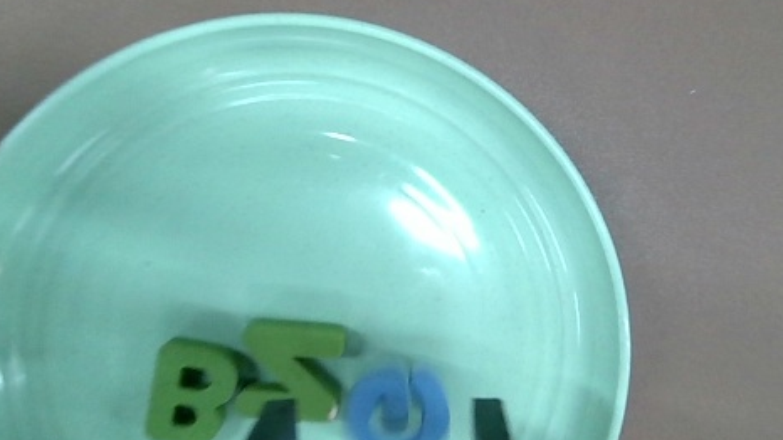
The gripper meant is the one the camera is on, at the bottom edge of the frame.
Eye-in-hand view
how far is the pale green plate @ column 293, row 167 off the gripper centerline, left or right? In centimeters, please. 2.9cm to the left.
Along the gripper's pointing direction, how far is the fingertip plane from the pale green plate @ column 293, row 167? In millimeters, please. Estimated 40mm.
